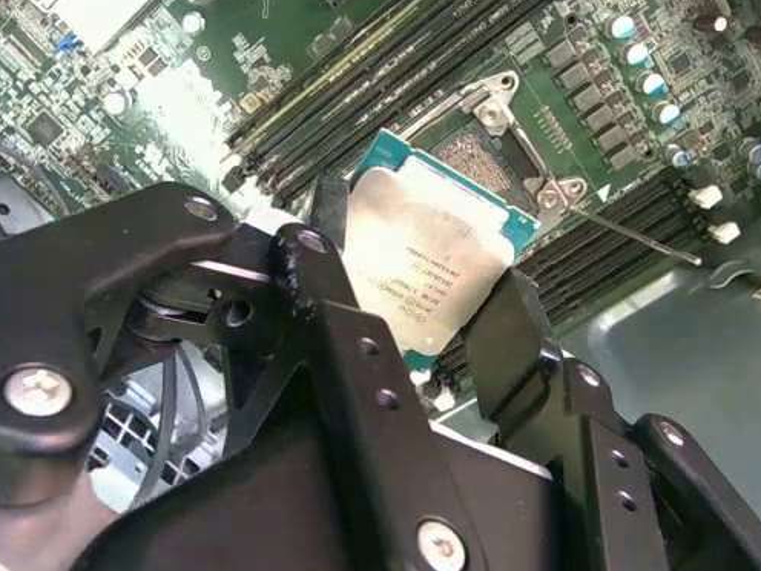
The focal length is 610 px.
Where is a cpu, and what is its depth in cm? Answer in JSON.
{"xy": [434, 250], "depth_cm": 14.5}
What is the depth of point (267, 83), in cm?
24.5
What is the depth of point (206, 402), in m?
0.342
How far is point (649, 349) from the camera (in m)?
0.265
